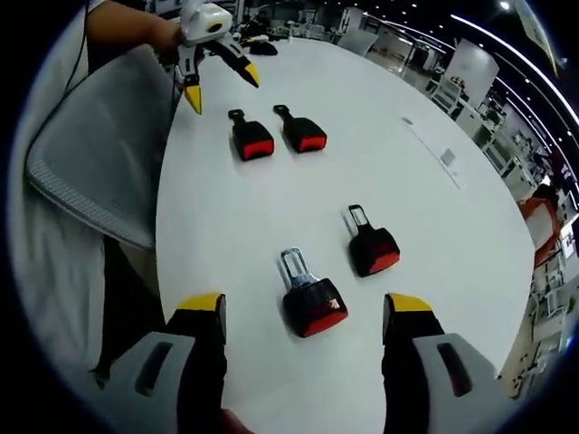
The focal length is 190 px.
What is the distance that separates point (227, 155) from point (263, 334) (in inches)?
9.77

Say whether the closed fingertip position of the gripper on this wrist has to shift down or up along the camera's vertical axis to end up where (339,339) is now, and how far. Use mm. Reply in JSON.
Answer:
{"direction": "down", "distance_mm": 64}

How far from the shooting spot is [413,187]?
31.1cm

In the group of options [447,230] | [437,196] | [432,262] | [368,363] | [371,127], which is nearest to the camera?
[368,363]

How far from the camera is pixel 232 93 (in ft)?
1.30

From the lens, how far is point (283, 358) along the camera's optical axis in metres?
0.15

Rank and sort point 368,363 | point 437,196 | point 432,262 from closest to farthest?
1. point 368,363
2. point 432,262
3. point 437,196

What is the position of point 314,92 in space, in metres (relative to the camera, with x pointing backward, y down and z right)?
(-0.451, -0.341, 0.052)

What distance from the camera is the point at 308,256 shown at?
20.8 centimetres

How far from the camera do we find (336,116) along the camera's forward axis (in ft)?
1.30

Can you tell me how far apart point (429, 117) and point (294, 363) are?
3.143 ft

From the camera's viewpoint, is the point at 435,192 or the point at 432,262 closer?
the point at 432,262

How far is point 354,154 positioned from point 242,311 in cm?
30.4

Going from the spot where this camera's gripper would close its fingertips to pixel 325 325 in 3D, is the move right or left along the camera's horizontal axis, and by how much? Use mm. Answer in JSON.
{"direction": "right", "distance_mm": 23}

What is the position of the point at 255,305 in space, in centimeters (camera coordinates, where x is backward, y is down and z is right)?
(-17.1, 8.7, -3.9)

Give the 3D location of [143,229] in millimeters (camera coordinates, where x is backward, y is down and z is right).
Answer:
(-187, 17, -193)

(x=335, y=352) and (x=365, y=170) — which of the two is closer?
(x=335, y=352)

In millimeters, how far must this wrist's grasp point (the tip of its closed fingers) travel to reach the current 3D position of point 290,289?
58

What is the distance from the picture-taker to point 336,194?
0.26m

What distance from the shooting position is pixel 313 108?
0.40 metres

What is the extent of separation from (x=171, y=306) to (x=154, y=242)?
85 mm

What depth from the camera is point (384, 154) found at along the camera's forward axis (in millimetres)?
350

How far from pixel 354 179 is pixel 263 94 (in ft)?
1.05

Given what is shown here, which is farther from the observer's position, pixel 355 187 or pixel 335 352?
pixel 355 187

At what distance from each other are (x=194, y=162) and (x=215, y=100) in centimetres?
22.2

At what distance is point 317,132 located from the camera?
28.4 cm

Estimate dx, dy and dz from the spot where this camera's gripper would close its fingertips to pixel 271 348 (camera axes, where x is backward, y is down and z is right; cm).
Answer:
(-2.4, 6.4, -2.7)
